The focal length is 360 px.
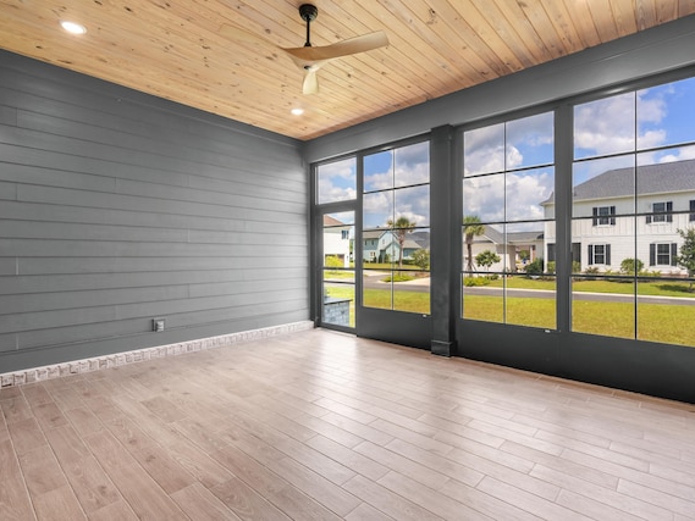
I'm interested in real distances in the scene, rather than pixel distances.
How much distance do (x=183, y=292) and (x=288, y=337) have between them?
5.23ft

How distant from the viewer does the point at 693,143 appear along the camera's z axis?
2861 millimetres

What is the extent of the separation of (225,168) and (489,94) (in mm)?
3482

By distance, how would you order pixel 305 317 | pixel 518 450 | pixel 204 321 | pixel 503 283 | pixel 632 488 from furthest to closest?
pixel 305 317, pixel 204 321, pixel 503 283, pixel 518 450, pixel 632 488

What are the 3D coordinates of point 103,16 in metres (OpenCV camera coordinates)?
(-1.91, -1.91, 2.88)

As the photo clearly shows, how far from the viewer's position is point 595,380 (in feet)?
10.8

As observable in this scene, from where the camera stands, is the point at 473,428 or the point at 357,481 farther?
the point at 473,428

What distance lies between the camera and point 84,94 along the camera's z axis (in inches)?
153

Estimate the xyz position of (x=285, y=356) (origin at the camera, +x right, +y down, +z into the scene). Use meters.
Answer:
(-0.74, 1.16, 4.37)

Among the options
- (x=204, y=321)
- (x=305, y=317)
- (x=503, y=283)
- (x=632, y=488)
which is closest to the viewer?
(x=632, y=488)

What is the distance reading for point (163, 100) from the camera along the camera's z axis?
4439 mm

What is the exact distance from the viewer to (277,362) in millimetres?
4128

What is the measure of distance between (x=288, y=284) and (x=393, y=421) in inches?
138

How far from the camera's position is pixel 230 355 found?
4.46 meters

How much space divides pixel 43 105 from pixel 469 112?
4.41 meters

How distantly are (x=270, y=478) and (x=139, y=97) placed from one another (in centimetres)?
431

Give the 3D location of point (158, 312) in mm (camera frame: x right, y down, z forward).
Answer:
(-2280, 634, 4429)

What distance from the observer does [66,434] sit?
2518mm

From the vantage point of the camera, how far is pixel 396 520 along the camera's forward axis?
5.41 feet

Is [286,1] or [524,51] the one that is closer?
[286,1]

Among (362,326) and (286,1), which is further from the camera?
(362,326)

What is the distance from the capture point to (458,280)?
14.2ft

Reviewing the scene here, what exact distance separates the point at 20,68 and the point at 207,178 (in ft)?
6.48
